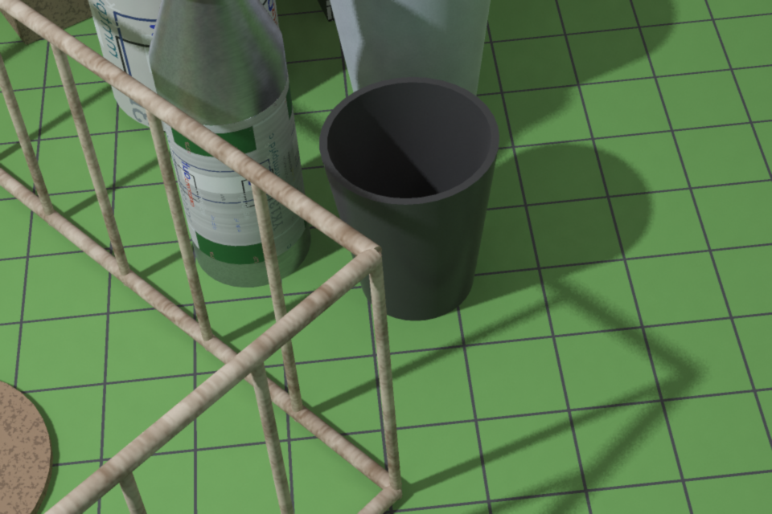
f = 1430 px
**Length of the straight line joining the cup at (413, 161) and point (429, 31)?**
approx. 5.4cm

**Tell me how far into the scene the cup at (413, 161) sits, measured from the camera.**
approx. 57.8cm

**Tell me how far into the scene point (429, 31) sits, measured from the camera.**
approx. 58.3cm

**Find the distance between point (172, 291) and the camera.**
approx. 59.5cm

